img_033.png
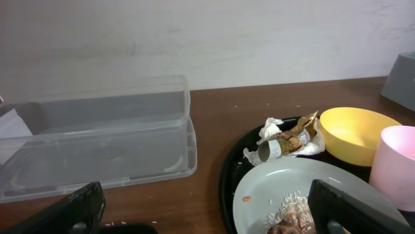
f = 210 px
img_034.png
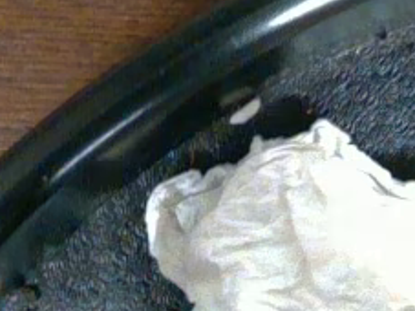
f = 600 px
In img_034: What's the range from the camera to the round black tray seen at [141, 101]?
8.9 centimetres
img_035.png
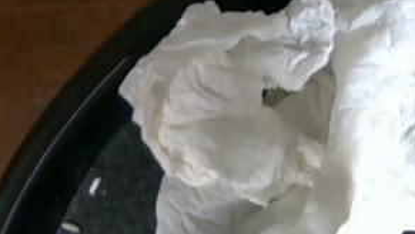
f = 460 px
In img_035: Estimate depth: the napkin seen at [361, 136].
10.8 centimetres
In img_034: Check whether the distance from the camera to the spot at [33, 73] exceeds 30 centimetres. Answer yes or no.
no
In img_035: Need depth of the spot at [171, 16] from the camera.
13.3 centimetres
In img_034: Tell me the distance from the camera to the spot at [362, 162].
9.8 centimetres
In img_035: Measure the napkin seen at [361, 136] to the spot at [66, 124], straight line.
8.7 centimetres
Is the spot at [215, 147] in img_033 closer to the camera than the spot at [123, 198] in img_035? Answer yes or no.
no
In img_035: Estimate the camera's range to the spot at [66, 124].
14.6 centimetres
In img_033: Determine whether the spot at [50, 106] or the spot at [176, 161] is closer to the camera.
the spot at [176, 161]
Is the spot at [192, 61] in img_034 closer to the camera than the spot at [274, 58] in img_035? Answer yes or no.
yes
